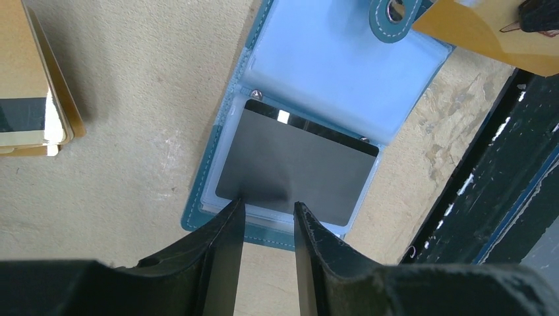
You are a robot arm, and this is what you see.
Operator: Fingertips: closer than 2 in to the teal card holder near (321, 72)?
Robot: no
